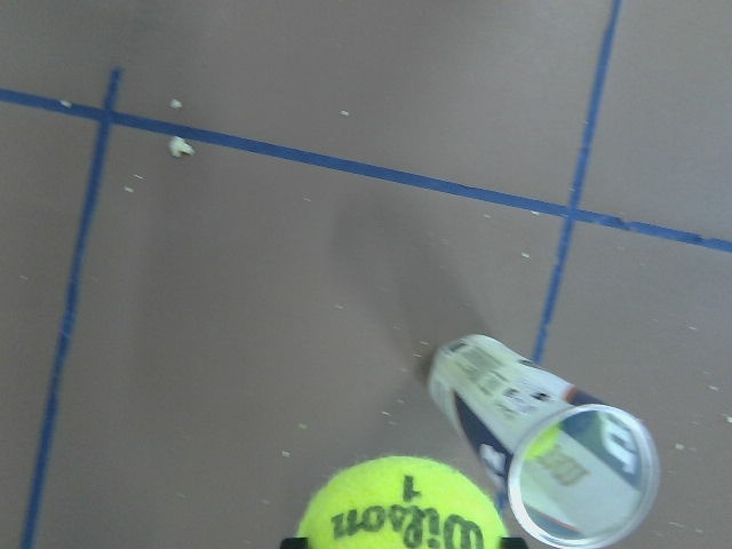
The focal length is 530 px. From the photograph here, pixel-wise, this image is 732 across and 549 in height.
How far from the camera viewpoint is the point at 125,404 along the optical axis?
444mm

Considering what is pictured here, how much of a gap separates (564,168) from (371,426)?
28.3 cm

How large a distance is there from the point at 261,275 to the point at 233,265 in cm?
2.4

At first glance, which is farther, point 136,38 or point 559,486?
point 136,38

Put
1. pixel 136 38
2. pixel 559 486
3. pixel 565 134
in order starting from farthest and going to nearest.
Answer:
pixel 565 134 > pixel 136 38 > pixel 559 486

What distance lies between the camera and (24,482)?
0.439 metres

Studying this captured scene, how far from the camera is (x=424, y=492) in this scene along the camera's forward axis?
0.464 ft

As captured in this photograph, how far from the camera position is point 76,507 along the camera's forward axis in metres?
0.446

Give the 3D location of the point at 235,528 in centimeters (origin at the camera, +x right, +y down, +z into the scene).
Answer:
(-11.5, 22.1, 46.4)

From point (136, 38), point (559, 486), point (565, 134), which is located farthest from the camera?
point (565, 134)

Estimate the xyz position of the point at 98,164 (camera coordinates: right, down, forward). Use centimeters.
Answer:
(-21.4, -9.0, 42.6)

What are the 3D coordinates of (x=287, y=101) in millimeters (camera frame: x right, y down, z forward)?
(-64, -144, 436)

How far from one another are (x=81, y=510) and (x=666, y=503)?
0.531 metres

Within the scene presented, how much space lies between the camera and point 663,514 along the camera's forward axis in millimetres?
506

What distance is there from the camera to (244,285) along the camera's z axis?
44.6 centimetres

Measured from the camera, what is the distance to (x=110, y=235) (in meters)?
0.431

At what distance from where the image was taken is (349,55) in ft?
1.437

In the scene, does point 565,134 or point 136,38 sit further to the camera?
point 565,134

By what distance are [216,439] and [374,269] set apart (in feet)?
0.653

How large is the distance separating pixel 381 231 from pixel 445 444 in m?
0.199

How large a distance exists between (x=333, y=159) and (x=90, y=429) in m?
0.303

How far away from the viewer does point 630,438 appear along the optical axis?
0.932 ft
